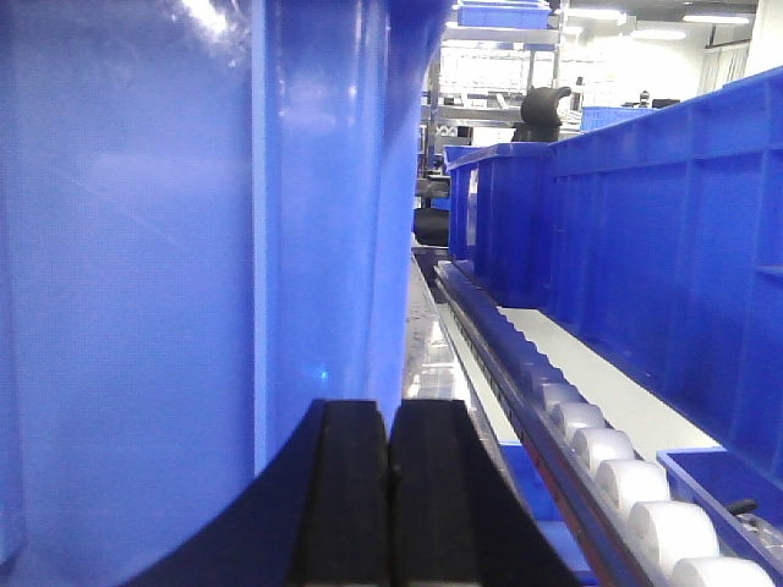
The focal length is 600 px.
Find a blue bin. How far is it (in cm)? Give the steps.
Location: (507, 231)
Edge pixels: (499, 144), (499, 303)
Apparent size = 303 - 144 = 159 px
Physical size ≈ 17.4 cm
Distance from the camera = focal length * physical size / apparent size = 600 * 17.4 / 159 = 65.7 cm
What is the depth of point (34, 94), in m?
0.171
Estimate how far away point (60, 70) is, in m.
0.169
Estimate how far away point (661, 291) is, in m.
0.371
